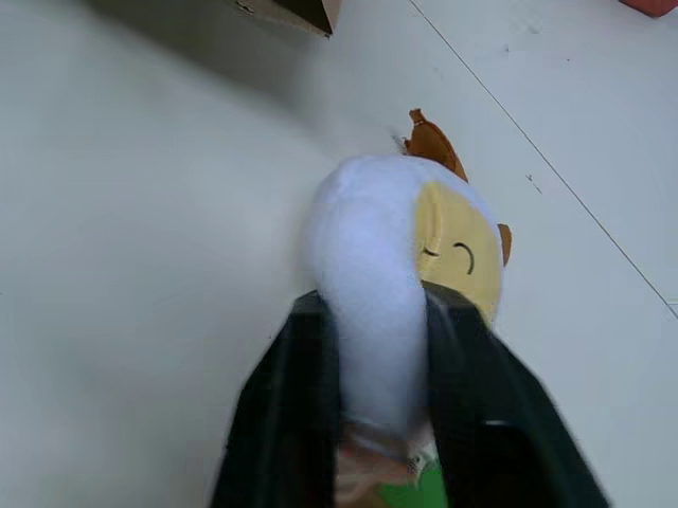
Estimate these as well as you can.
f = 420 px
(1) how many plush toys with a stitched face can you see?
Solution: there's just one.
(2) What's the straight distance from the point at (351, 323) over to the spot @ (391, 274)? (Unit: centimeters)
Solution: Estimated: 1.3 centimetres.
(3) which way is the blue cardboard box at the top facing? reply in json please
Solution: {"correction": "the cardboard box at the top is brown, not blue", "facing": "its open side seems to face right"}
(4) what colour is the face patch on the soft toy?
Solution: pale yellow
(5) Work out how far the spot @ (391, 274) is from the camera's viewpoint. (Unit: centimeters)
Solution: It's 8.4 centimetres away.
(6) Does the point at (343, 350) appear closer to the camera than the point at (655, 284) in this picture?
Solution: yes
